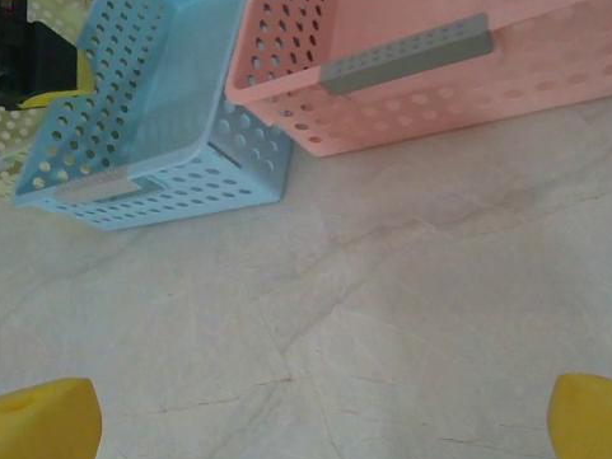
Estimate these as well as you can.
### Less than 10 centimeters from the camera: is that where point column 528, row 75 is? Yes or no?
no

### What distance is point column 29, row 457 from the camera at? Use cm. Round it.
8 centimeters

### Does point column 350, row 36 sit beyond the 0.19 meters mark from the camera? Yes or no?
yes

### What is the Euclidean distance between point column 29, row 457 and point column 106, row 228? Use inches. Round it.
14 inches

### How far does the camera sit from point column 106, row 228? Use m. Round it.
0.41 meters

